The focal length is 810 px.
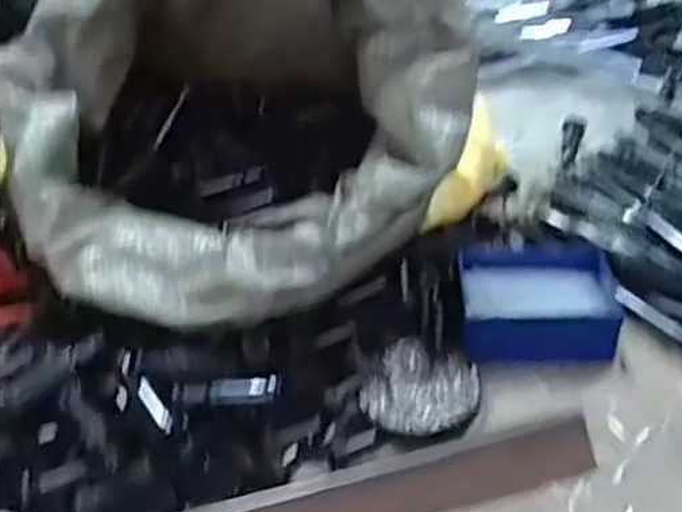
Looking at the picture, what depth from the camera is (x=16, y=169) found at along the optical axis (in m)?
0.522

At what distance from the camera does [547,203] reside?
0.718 metres

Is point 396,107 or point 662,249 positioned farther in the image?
point 662,249

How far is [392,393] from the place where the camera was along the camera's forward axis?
0.550 m

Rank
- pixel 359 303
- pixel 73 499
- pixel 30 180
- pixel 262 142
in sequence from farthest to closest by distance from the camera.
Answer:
1. pixel 262 142
2. pixel 359 303
3. pixel 30 180
4. pixel 73 499

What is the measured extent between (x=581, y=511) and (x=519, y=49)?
0.730m

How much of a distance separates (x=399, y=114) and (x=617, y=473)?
0.267 metres

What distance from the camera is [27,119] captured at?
1.756 feet

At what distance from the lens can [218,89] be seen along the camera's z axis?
0.728m

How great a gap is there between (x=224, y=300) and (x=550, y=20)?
0.708m

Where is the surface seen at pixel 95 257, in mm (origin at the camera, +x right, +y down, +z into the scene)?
(-155, 0, 525)

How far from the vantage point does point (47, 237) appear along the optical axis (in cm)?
51.0

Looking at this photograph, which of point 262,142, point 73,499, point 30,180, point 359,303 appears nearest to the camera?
point 73,499

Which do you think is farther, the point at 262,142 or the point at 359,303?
the point at 262,142

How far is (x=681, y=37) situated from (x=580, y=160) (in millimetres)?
407

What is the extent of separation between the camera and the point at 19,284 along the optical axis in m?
0.586

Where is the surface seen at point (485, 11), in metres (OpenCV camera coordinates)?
(0.196, -0.333, 1.070)

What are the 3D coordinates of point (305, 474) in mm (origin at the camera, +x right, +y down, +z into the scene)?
(-21, 132, 506)

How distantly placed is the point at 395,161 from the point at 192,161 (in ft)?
0.801

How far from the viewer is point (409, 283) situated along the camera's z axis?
596 millimetres

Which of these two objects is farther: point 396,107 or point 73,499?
point 396,107

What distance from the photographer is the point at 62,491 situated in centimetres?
46.9

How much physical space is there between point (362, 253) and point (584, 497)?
0.203 metres
